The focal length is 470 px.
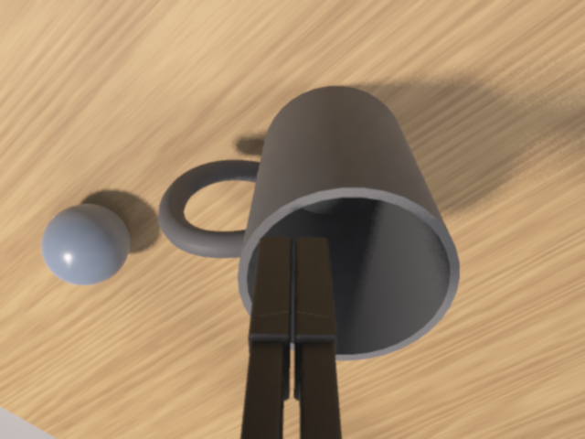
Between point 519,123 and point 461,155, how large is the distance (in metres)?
0.030

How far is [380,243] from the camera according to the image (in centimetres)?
21.5

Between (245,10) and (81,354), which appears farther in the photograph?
(81,354)

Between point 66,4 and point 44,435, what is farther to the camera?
point 44,435

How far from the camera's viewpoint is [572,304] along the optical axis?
0.937 feet

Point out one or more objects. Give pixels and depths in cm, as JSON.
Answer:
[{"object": "mug", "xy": [365, 235], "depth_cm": 22.8}, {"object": "ball", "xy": [85, 244], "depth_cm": 22.6}]

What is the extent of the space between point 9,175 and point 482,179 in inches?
9.86

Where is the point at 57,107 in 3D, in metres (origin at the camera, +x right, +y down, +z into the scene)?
(-0.116, -0.055, 0.229)

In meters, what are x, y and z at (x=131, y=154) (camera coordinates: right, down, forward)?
(-0.083, -0.034, 0.241)

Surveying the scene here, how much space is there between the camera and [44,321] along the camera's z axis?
0.306 meters

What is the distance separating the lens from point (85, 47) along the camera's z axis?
213 millimetres

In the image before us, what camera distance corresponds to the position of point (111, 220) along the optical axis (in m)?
0.239

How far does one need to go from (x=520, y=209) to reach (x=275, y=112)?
142mm

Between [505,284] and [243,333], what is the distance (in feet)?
0.546

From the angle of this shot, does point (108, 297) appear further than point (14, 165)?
Yes

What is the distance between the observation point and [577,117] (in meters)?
0.224

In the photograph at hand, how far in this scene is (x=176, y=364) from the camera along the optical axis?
0.325 metres

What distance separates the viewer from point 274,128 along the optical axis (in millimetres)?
211
